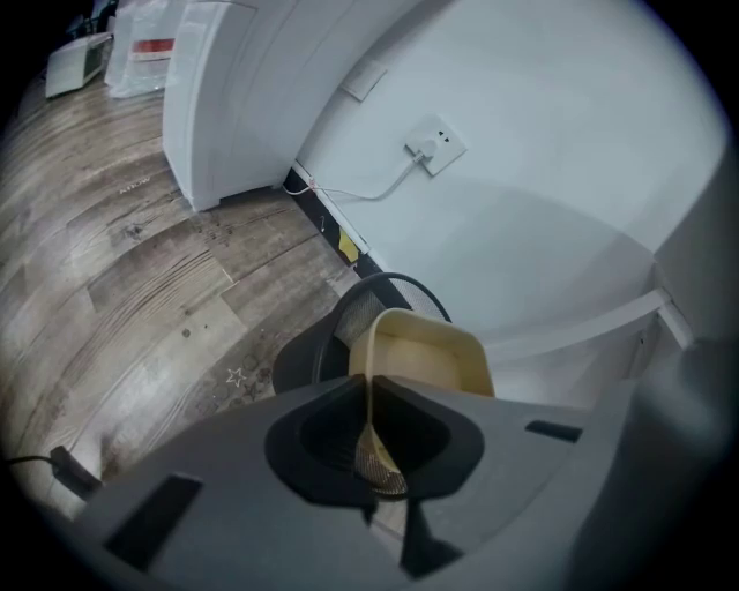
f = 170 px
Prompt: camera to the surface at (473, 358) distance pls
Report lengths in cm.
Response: The surface at (473, 358) sits about 17.4 centimetres away.

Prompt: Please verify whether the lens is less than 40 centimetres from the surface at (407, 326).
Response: Yep.

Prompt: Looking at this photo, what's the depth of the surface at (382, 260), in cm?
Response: About 46.4 centimetres from the camera.

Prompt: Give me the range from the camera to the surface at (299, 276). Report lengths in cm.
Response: The depth is 39.6 centimetres.

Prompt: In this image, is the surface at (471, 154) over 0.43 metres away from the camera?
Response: Nope.

